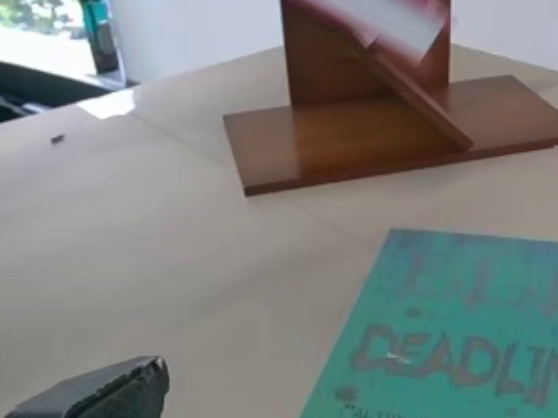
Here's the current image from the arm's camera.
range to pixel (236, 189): 58.1 centimetres
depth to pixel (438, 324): 35.3 centimetres
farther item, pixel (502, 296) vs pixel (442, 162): Pixel (442, 162)
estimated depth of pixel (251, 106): 74.0 centimetres
